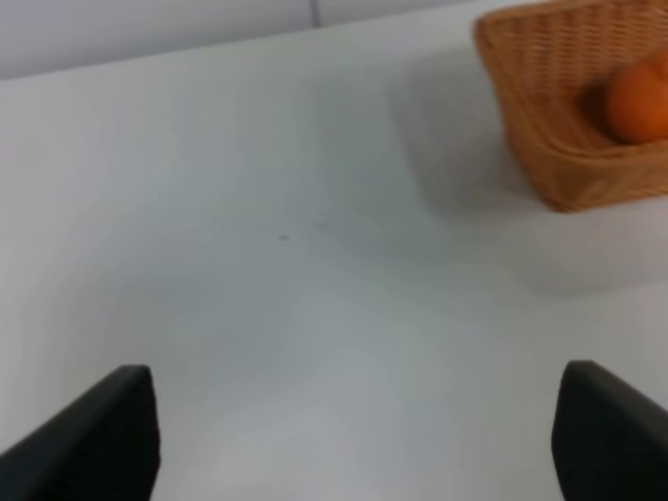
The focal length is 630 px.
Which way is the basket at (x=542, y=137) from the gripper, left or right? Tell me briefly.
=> Confirmed: right.
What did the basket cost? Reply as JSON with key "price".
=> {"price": "can't tell from the photo"}
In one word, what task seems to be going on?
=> Manipulation
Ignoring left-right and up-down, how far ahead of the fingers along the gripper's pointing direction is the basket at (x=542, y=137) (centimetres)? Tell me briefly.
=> Close to 32.5 cm.
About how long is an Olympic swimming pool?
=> 50 metres
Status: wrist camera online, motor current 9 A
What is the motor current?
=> 9 A
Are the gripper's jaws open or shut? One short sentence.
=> The jaws are open.
